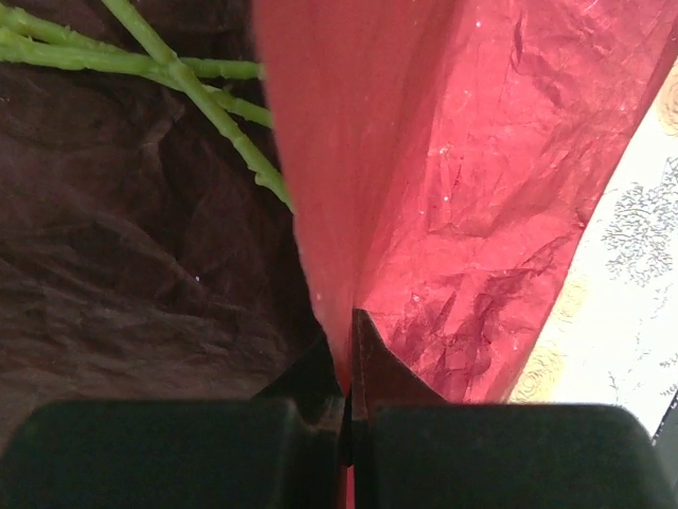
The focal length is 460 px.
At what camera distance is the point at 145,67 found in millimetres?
119

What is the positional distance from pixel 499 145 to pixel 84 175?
13.4 centimetres

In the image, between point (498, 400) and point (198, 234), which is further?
point (498, 400)

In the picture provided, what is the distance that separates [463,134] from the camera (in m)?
0.158

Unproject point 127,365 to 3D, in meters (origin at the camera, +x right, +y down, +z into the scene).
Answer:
(-0.062, 0.033, 0.137)

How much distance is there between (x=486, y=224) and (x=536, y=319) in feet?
0.180

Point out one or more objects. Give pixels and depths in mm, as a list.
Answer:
- green stems [185, 76]: 122 mm

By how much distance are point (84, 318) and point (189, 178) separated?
1.92 inches

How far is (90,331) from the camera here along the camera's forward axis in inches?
5.17

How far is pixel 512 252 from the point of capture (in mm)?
176

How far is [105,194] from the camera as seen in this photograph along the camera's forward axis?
125 mm

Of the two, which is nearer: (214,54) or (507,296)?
(214,54)

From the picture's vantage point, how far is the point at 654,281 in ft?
0.717

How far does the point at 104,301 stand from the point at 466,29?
5.59 inches

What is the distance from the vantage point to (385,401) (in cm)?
7.6

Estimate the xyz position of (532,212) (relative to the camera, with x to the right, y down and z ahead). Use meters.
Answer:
(0.076, -0.016, 0.176)

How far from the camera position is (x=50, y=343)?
12.8 centimetres
